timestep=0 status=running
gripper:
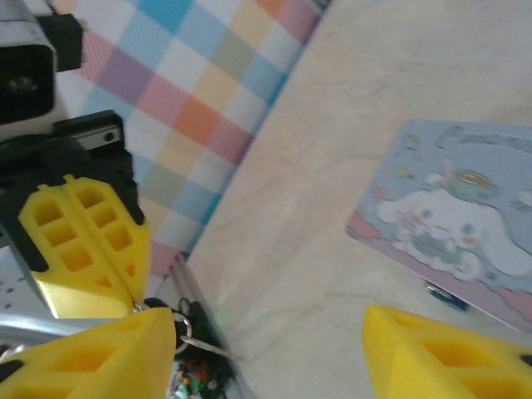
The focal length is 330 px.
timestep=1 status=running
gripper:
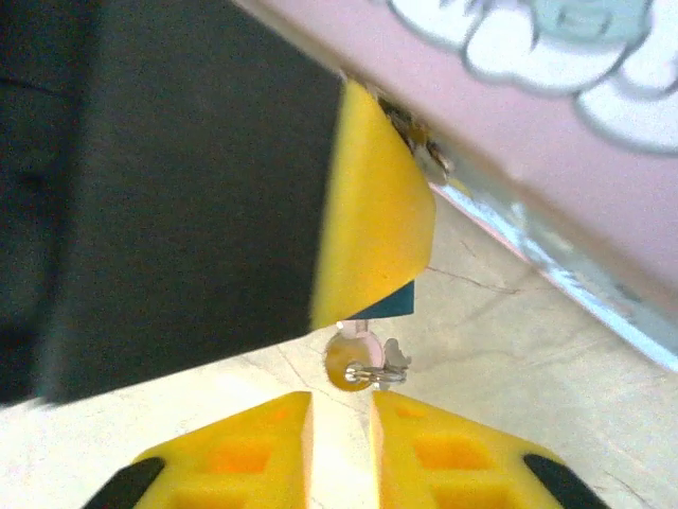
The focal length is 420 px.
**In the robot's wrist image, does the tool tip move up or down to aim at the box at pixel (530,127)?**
Move up in the image.

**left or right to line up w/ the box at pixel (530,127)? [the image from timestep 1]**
Confirmed: right.

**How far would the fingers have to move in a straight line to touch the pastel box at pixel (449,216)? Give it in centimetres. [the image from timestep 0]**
About 21.0cm.

